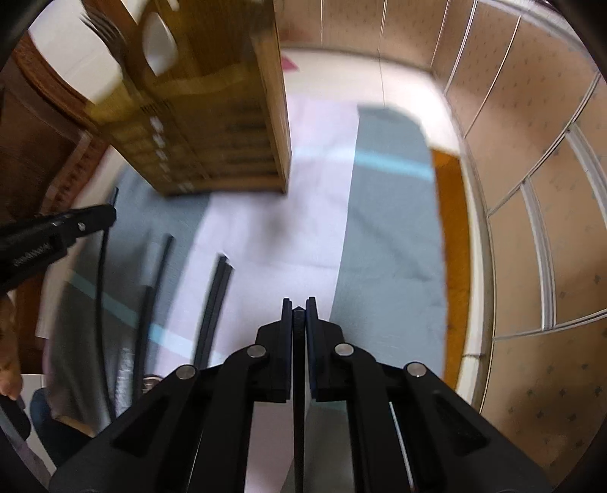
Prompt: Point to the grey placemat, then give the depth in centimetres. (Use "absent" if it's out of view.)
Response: (394, 235), 17.8 cm

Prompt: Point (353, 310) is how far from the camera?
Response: around 16.1 cm

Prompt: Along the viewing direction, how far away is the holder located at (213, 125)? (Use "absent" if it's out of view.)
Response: around 13.5 cm

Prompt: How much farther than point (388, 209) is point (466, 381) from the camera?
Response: around 19.4 cm

